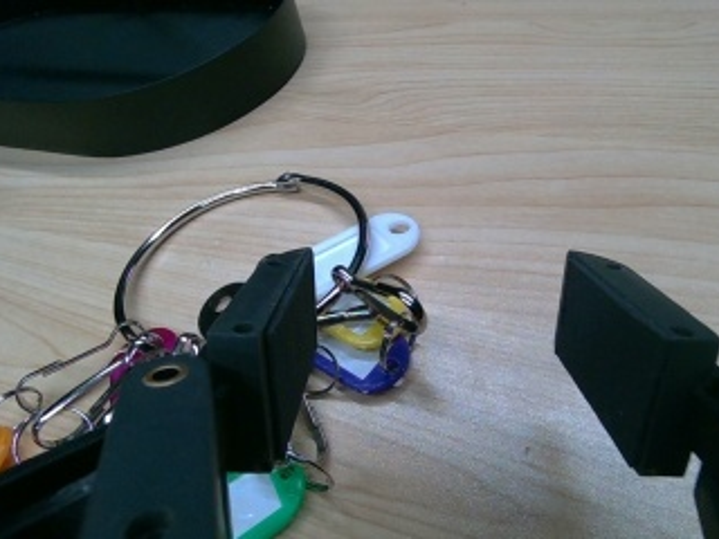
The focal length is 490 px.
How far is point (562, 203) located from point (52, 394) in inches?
6.88

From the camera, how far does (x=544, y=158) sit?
17.9 centimetres

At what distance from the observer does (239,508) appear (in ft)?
0.38

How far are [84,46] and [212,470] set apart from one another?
35.9 centimetres

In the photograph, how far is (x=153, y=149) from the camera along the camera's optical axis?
233mm

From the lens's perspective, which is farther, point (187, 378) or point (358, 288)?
point (358, 288)

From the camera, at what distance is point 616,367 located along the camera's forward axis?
0.253 ft

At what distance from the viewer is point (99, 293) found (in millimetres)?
180

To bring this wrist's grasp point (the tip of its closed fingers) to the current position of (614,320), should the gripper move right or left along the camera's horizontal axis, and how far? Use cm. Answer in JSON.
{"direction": "right", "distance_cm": 2.5}

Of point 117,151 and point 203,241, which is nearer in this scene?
point 203,241

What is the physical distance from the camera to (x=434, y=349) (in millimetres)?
138

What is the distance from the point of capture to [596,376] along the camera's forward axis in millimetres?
84

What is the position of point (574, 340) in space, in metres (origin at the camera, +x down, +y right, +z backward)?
(0.014, 0.042, -0.092)

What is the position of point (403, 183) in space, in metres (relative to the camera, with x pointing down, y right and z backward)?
(-0.033, 0.017, -0.186)

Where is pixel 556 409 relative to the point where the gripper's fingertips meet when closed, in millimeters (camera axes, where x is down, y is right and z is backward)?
(29, 32, -9)

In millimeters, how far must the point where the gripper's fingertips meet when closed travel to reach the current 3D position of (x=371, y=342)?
31

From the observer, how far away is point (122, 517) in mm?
48

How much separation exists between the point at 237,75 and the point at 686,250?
0.638 feet

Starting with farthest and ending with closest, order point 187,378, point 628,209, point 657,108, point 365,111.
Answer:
point 365,111, point 657,108, point 628,209, point 187,378

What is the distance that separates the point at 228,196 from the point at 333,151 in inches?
1.84

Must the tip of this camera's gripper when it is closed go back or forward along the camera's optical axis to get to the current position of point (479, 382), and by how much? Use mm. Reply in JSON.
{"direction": "forward", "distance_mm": 18}

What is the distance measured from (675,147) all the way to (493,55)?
0.10m

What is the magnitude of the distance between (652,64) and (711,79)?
25 millimetres

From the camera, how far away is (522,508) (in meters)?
0.11

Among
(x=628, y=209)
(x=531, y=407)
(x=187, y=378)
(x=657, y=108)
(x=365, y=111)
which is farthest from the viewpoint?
(x=365, y=111)

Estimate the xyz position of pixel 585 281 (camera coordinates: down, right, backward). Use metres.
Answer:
(0.002, 0.042, -0.087)

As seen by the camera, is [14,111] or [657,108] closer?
[657,108]
